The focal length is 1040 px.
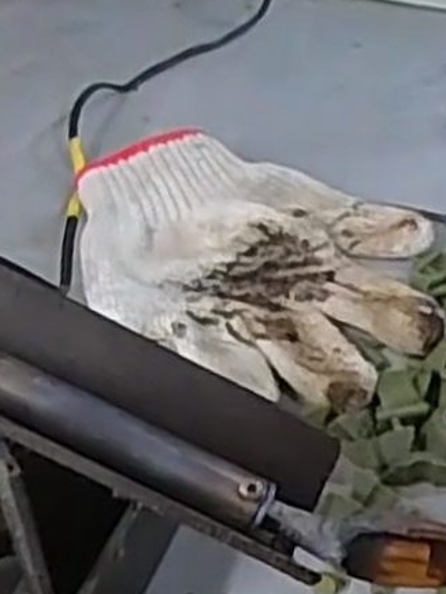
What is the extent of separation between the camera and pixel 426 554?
0.872 ft

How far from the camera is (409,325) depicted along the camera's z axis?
1.350 ft

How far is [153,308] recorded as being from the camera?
1.422ft

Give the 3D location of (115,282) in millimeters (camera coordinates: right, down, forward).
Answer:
(-45, -6, 444)

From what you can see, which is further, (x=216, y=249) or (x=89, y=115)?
(x=89, y=115)

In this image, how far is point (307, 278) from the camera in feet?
1.48

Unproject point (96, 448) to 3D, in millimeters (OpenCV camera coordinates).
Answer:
(-32, 38, 262)

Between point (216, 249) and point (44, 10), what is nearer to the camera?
point (216, 249)

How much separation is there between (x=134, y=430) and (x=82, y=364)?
0.03 meters

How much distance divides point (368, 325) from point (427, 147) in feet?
0.59

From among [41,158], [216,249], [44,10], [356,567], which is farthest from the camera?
[44,10]

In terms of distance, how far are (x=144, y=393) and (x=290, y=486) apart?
0.05 m

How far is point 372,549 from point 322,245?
0.22 metres

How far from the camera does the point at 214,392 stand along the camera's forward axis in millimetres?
285

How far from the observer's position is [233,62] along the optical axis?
0.65 meters

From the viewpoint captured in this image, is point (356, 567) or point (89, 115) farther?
point (89, 115)

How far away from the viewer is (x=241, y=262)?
46.6 cm

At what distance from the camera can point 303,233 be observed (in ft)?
1.55

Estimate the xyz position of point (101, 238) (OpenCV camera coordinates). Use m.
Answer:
(-0.053, -0.025, 0.459)

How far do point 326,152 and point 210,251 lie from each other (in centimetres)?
13.3

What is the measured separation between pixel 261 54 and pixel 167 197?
0.692ft

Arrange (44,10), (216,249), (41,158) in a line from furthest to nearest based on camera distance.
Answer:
(44,10) → (41,158) → (216,249)

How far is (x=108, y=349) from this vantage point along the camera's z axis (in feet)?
0.93
